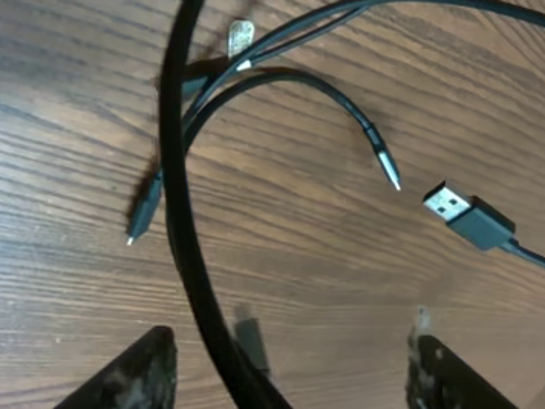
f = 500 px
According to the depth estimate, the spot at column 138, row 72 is 20.0cm from the camera.
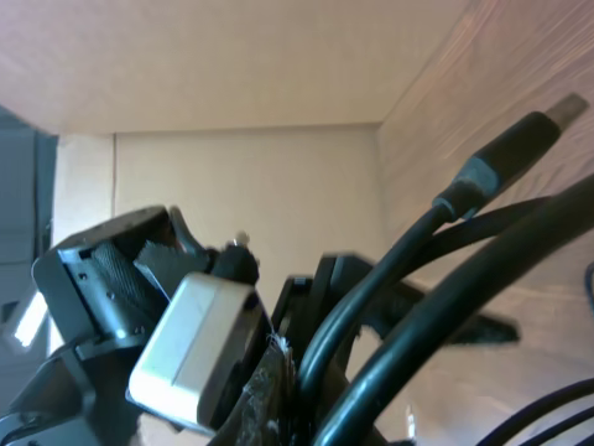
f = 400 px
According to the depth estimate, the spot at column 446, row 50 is 60.0cm from the camera.
